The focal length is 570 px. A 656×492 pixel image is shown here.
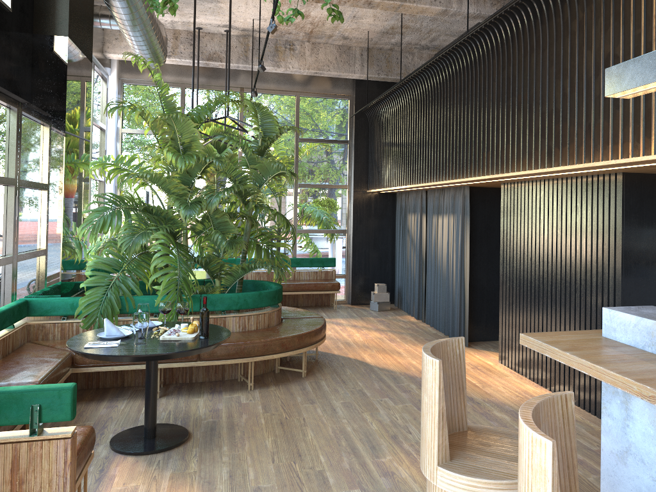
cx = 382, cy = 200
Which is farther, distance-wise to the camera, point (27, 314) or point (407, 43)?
point (407, 43)

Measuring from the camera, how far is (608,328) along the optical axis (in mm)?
2942

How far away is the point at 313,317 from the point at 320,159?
433 centimetres

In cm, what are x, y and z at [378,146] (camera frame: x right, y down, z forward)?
(-6, -92, 968)

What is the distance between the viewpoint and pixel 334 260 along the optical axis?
1012 centimetres

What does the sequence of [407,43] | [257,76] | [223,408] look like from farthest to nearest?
[407,43]
[257,76]
[223,408]

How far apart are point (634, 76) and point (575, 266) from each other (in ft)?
8.62

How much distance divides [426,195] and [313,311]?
2.73 metres

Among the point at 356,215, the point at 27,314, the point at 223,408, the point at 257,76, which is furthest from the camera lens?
the point at 356,215

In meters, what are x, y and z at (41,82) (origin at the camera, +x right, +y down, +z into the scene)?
(-3.16, -1.10, 5.27)

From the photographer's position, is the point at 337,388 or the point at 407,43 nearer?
the point at 337,388

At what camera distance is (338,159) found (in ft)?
34.0

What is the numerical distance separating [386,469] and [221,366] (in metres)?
2.47

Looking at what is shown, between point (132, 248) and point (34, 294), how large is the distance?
95cm

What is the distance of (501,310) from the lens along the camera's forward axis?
6.39 m

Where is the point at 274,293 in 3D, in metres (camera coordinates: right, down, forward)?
(-1.13, 0.98, 5.96)

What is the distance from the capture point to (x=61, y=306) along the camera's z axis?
5.19 meters

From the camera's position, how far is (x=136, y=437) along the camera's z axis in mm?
4095

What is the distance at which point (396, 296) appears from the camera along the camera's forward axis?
33.0 ft

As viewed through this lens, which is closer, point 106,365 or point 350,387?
point 106,365

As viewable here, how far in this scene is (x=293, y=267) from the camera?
32.6ft

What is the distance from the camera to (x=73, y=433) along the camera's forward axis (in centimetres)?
269

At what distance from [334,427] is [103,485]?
164 centimetres
